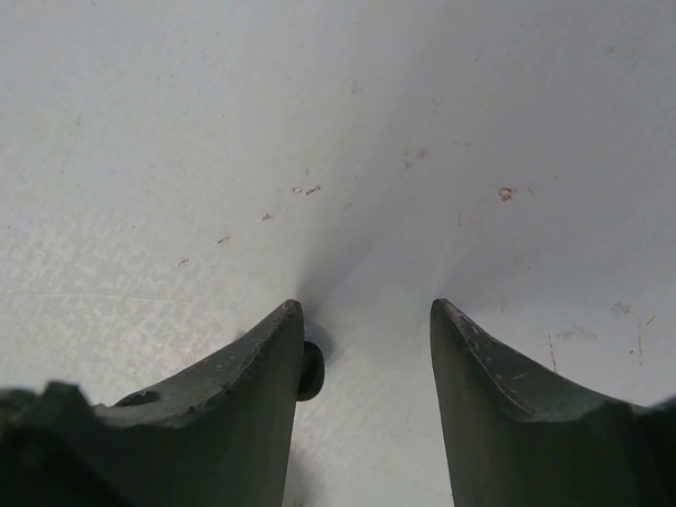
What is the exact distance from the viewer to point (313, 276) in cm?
14.9

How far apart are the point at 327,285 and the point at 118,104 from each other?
7.9 cm

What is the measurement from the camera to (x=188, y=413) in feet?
0.218

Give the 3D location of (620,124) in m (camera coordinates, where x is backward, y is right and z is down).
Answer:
(-0.129, 0.080, -0.037)

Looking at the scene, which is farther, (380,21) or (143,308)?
(143,308)

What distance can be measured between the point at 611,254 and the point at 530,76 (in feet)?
0.196

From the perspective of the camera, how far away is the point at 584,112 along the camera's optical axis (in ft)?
0.421

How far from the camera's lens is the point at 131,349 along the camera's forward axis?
0.161 m

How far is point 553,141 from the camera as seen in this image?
0.132m

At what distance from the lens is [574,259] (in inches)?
5.59

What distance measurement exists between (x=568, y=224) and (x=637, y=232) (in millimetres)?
22

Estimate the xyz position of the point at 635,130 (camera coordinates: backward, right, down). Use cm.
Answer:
(-12.9, 8.4, -3.5)

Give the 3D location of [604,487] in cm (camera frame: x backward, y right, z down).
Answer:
(-4.4, 2.6, 2.3)

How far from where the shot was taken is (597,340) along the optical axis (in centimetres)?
15.0

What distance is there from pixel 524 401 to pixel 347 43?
0.330 ft

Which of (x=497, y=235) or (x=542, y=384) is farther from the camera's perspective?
(x=497, y=235)

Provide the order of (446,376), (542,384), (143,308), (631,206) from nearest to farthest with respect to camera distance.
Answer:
1. (542,384)
2. (446,376)
3. (631,206)
4. (143,308)

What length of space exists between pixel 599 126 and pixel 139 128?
0.130 metres

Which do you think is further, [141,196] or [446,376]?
[141,196]

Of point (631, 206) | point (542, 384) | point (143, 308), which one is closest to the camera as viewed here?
point (542, 384)

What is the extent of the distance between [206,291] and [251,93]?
0.204 ft

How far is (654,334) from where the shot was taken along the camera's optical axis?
148 mm

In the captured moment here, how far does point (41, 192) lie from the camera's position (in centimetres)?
14.6
